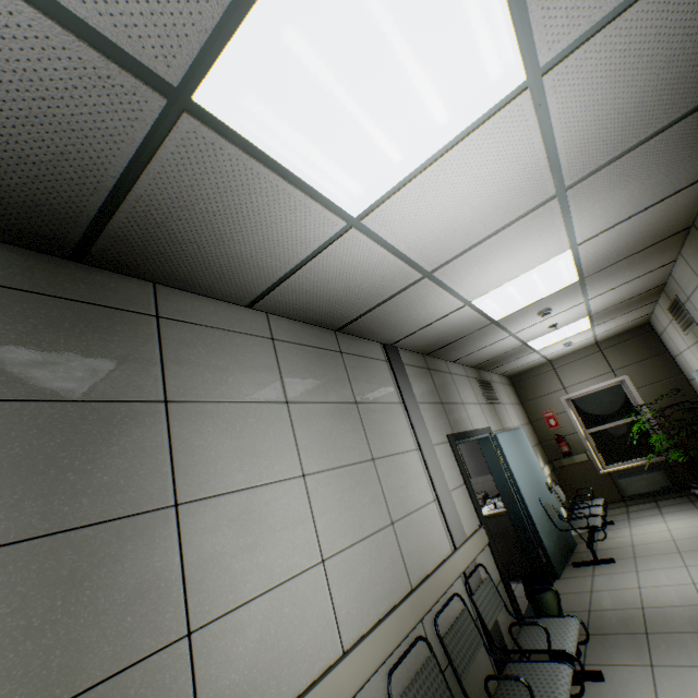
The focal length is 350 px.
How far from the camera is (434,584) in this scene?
105 inches

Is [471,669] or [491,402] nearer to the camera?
[471,669]

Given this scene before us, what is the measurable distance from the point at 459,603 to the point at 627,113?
11.6 ft

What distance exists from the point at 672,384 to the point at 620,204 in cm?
649

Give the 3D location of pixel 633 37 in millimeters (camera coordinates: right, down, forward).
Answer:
(1168, -1280, 1435)

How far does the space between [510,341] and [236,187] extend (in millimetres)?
5062

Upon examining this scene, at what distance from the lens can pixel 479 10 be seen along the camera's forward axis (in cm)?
119

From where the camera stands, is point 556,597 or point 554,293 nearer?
point 556,597

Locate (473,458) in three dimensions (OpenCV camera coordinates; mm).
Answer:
(2069, 1816, 5781)

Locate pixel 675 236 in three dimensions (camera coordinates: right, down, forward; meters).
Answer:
(3.27, -1.13, 3.49)

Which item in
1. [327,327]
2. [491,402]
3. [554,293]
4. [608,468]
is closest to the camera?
[327,327]

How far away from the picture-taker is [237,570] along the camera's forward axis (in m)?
1.64

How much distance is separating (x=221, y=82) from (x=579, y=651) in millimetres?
4878

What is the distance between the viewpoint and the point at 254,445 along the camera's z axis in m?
2.02

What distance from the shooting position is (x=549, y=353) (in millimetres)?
7434

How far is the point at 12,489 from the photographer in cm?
118

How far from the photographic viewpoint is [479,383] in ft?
20.9

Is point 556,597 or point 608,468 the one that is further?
point 608,468

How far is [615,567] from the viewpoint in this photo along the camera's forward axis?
466 centimetres

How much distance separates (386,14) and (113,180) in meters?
1.14

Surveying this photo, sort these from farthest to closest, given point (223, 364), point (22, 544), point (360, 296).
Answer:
1. point (360, 296)
2. point (223, 364)
3. point (22, 544)

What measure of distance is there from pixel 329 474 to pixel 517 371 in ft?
23.9

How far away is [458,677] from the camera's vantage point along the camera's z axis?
2.31m
